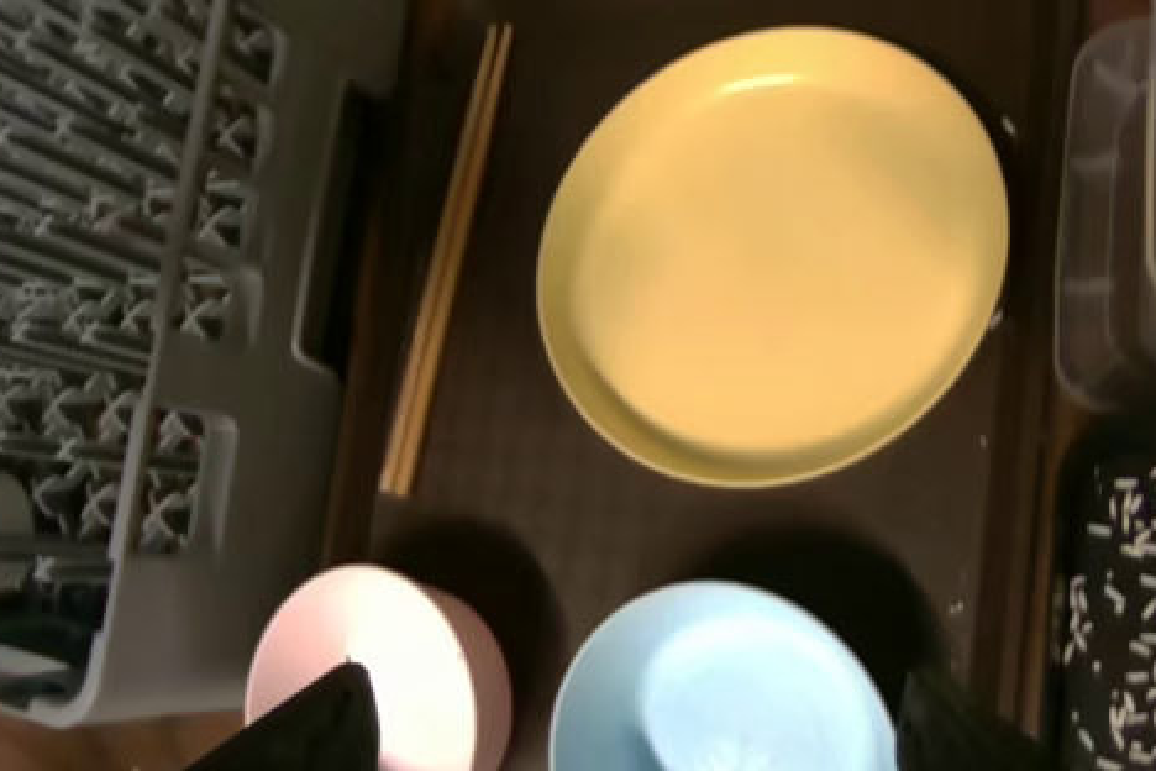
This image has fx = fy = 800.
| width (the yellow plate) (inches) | 7.3 |
